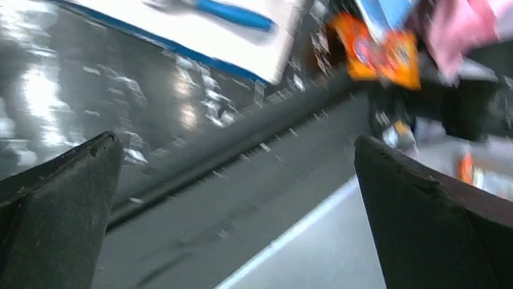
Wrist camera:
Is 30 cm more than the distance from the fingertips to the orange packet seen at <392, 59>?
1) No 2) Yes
1
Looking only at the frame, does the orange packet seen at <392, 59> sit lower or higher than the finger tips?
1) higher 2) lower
1
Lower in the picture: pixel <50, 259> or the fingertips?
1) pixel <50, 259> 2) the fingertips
1
